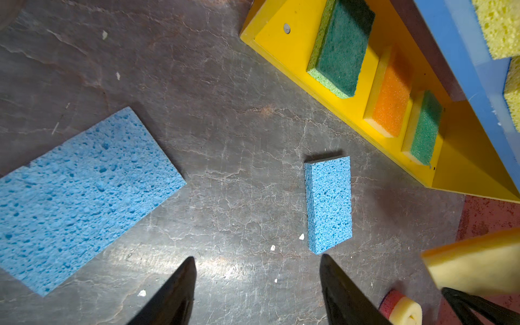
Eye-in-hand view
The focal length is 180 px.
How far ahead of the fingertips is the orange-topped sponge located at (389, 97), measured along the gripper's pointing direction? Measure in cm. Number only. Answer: 22
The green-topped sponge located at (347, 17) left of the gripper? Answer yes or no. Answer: no
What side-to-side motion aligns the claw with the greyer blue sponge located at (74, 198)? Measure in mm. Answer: left 133
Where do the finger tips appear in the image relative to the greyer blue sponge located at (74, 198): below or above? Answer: below
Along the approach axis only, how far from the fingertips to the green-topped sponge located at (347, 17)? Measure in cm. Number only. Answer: 21
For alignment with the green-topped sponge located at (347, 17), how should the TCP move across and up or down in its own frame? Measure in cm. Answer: right 11, up 13
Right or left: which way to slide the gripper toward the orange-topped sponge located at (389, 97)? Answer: right
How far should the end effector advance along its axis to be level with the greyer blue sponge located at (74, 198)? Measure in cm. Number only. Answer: 5
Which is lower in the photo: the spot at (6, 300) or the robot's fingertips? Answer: the spot at (6, 300)
